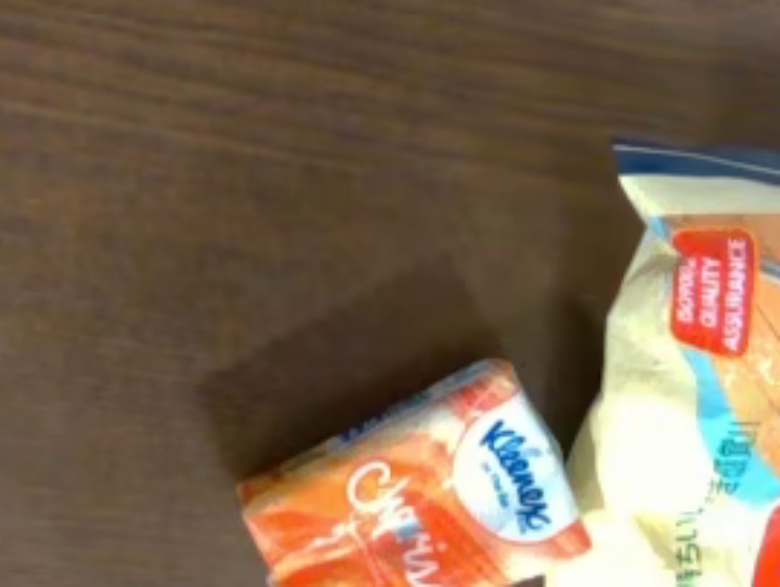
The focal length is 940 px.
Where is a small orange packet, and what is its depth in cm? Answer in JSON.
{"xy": [417, 513], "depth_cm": 22.7}
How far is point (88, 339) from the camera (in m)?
0.245
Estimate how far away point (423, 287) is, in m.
0.247
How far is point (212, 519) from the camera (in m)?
0.257
